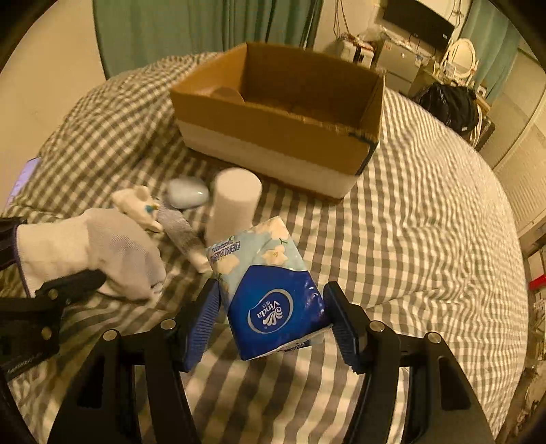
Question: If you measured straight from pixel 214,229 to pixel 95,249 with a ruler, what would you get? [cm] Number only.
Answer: 9.6

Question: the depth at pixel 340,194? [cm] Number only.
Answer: 22.7

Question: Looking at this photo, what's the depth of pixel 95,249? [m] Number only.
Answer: 0.098

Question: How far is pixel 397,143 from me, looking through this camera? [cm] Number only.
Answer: 30.1

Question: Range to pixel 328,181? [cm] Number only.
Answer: 21.1

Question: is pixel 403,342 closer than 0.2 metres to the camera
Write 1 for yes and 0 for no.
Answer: 1

